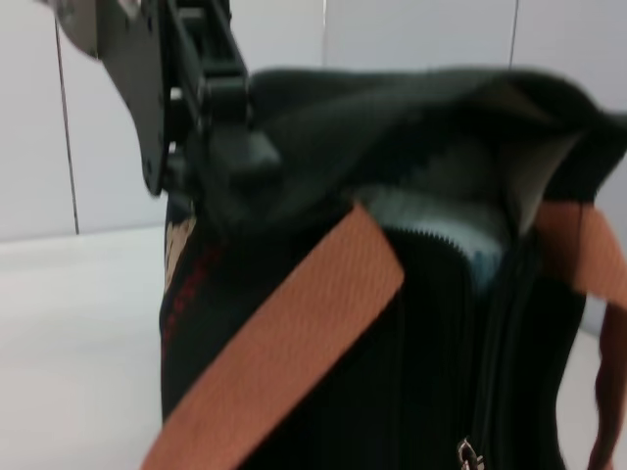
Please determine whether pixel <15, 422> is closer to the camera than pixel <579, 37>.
yes
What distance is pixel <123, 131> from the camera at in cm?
84.2 cm
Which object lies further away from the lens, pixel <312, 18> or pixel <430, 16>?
pixel <312, 18>
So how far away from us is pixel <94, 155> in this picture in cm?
83.3 cm
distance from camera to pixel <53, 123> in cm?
79.6 cm
